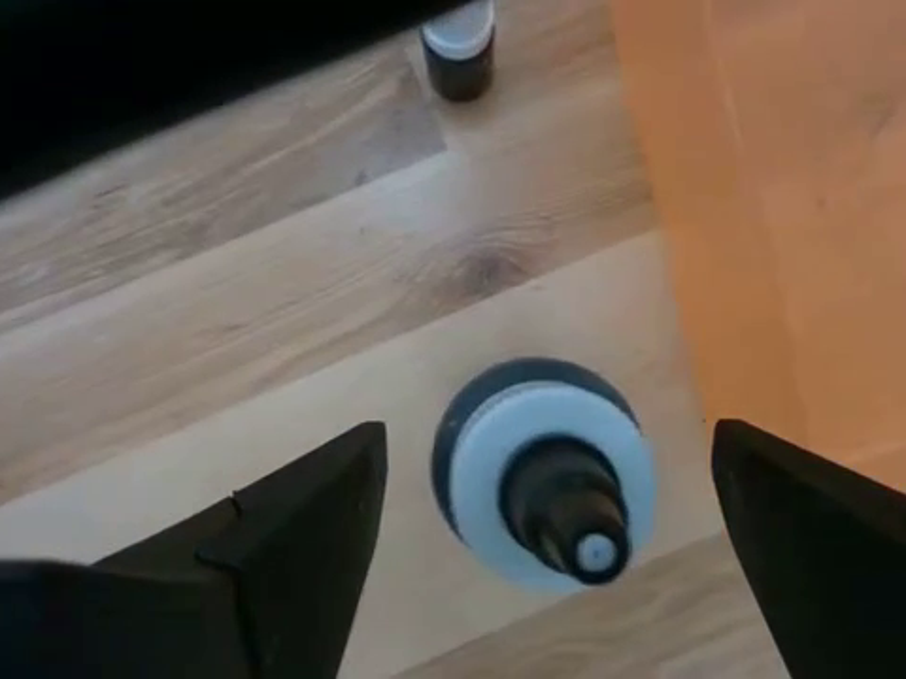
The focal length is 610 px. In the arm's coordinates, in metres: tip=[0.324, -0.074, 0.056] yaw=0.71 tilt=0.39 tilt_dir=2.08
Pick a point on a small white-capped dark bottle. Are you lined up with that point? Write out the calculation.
Small white-capped dark bottle: pixel (459, 65)
Where the gripper would land: (555, 452)
Gap right in the picture ≈ -0.016 m
Gap up in the picture ≈ 0.090 m
Picture right, in the arm's axes = (cos(yaw), sin(yaw)) = (cos(0.71), sin(0.71)) = (0.758, 0.652)
Picture up, in the arm's axes = (-sin(yaw), cos(yaw)) = (-0.652, 0.758)
Move = gap right * picture right + gap up * picture up = -0.016 * (0.758, 0.652) + 0.090 * (-0.652, 0.758) = (-0.071, 0.058) m
Target = tip + move = (0.324, -0.074) + (-0.071, 0.058) = (0.253, -0.016) m
Distance to move = sqrt((-0.071)^2 + 0.058^2) = 0.092 m
Lined up (within 0.02 m)? 0.092 >= 0.02, so no
